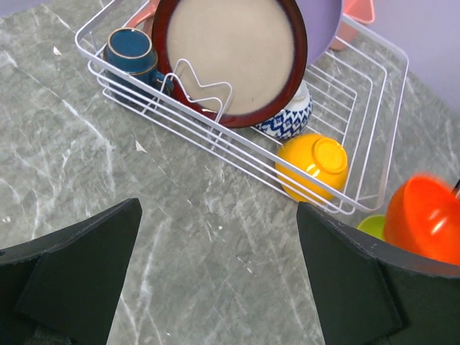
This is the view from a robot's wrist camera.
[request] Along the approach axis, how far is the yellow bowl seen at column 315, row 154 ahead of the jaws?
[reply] About 7.1 in
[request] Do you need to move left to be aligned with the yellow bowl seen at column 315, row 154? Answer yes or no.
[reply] No
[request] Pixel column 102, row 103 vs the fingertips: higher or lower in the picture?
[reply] Higher
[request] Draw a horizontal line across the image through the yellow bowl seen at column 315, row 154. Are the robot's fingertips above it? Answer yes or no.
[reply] No
